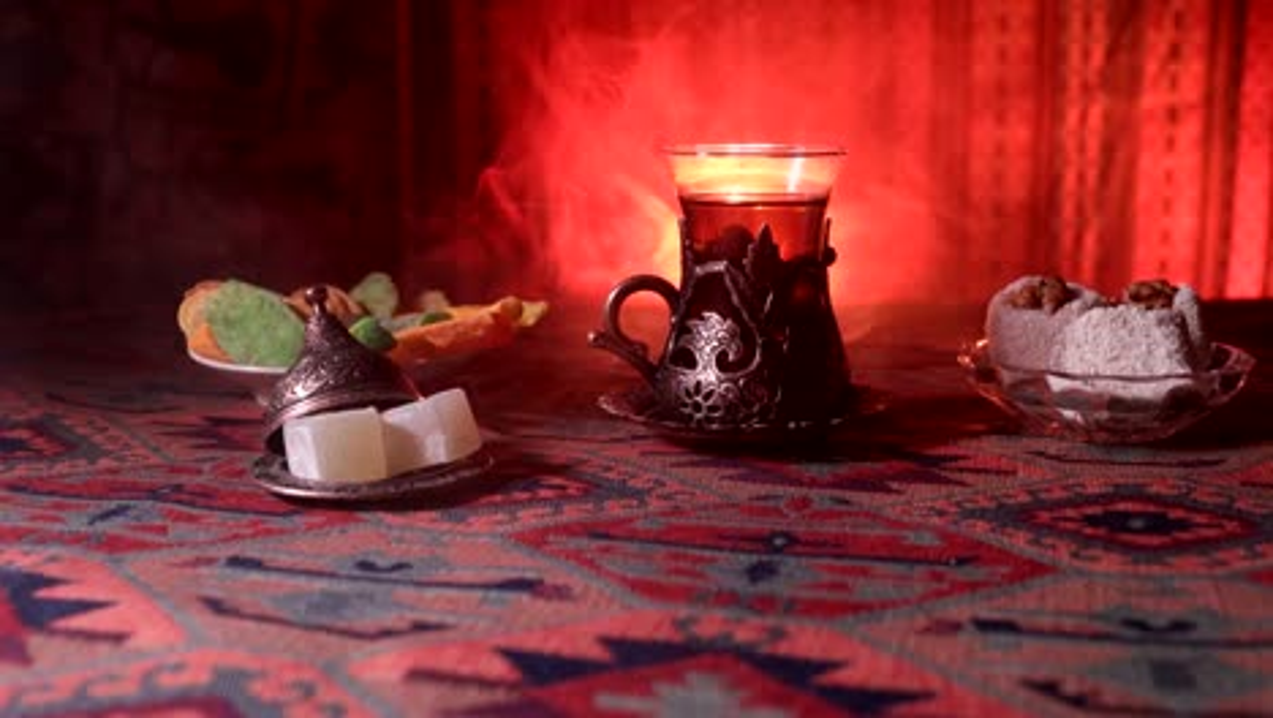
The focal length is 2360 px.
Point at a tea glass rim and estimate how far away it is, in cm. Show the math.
Pixel: (752, 150)
Opposite edges: (665, 148), (844, 150)
Size in pixels = √((844 - 665)² + (150 - 148)²) = 179 px
True size ≈ 6.1 cm
Distance from the camera = focal length × true size / size in pixels = 2360 × 6.1 / 179 = 80.4 cm
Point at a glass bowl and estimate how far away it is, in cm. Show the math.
Pixel: (1105, 395)
Opposite edges: (977, 392), (1233, 395)
Size in pixels = √((1233 - 977)² + (395 - 392)²) = 256 px
True size ≈ 8.6 cm
Distance from the camera = focal length × true size / size in pixels = 2360 × 8.6 / 256 = 79.3 cm
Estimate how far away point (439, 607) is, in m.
0.650
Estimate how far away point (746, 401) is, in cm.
78.6
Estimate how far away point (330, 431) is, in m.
0.725
